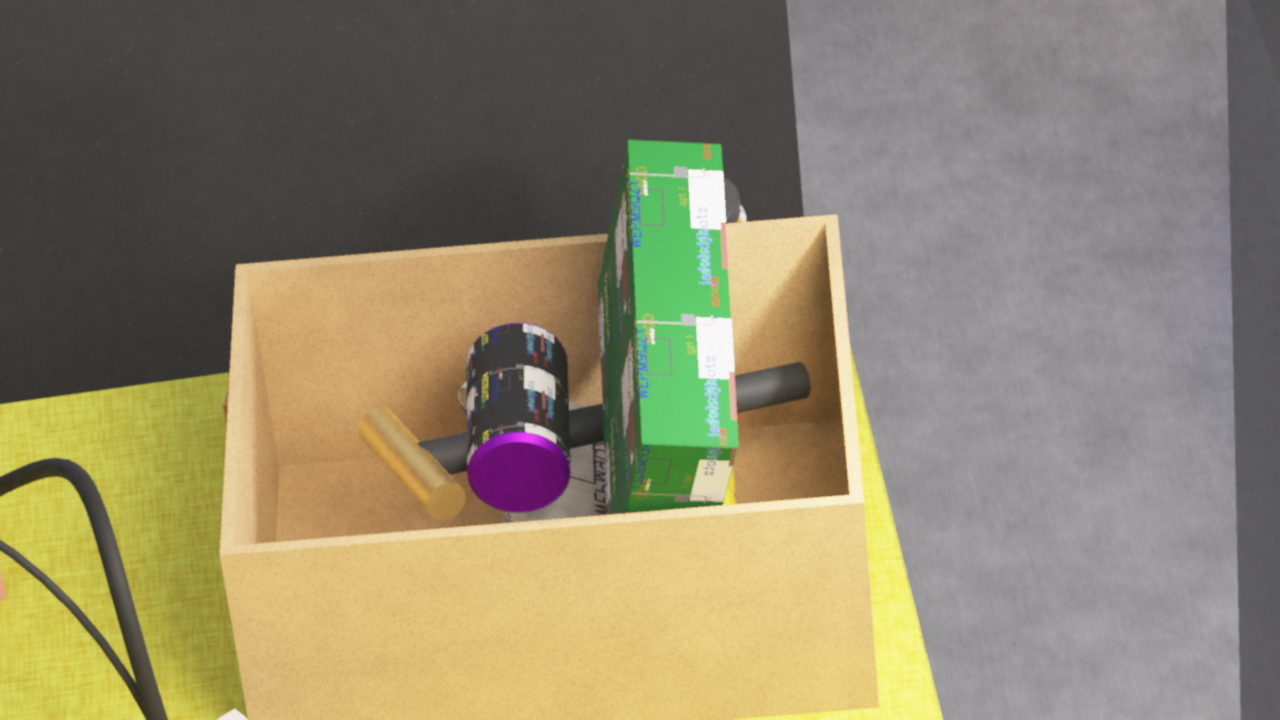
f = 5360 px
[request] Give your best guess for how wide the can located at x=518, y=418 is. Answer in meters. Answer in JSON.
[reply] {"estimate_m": 0.06}
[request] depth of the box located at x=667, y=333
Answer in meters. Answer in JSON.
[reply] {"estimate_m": 3.31}
